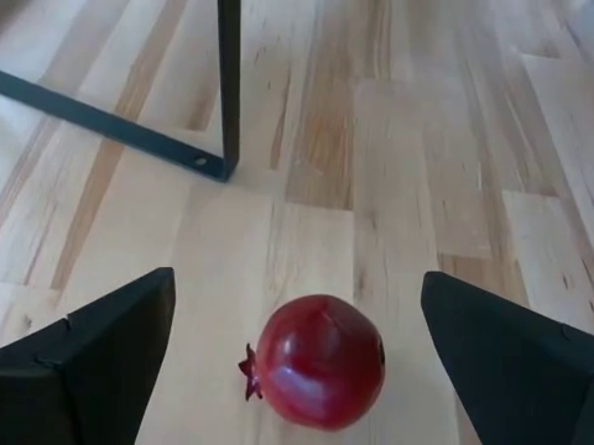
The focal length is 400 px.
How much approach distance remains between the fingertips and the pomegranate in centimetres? 1.4 cm
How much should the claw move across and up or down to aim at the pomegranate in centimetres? 0.8 cm to the right, 3.3 cm down
